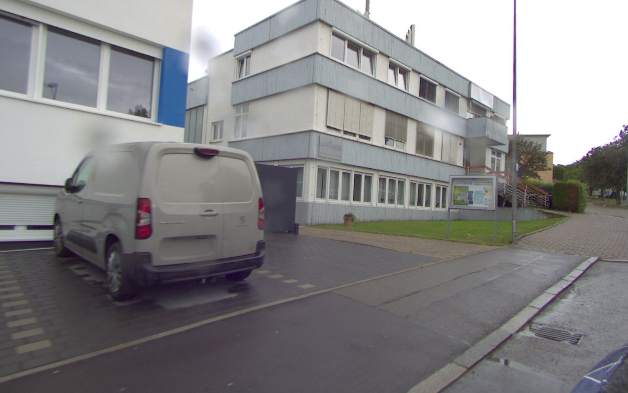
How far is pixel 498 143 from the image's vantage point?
29.7m

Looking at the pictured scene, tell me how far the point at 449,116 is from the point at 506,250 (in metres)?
17.4

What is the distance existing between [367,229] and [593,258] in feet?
22.4

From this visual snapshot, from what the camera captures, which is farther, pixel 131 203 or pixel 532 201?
pixel 532 201

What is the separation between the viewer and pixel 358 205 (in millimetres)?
19058

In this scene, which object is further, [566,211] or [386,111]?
[566,211]

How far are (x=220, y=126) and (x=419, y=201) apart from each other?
1362 centimetres

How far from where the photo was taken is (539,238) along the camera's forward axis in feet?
38.5

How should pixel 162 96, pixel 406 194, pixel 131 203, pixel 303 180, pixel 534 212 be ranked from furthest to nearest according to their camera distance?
1. pixel 534 212
2. pixel 406 194
3. pixel 303 180
4. pixel 162 96
5. pixel 131 203

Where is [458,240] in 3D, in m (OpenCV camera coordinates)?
(4.40, 1.29, 11.96)

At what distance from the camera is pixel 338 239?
32.5 feet

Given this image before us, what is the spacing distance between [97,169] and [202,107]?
794 inches

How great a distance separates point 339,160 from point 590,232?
977 cm

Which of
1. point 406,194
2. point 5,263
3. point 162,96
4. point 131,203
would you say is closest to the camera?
point 131,203

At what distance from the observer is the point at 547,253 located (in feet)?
31.1

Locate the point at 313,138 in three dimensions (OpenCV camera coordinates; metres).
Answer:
(-0.03, -2.45, 16.64)

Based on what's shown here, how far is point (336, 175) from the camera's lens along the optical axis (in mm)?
18352

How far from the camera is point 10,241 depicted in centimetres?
650

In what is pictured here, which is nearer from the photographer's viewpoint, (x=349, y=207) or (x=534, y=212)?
(x=349, y=207)

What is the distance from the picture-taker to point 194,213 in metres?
4.15

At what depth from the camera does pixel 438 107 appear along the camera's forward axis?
79.9 ft

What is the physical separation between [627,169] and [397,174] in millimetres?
32041

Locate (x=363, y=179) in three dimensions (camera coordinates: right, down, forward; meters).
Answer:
(2.46, -0.83, 19.46)
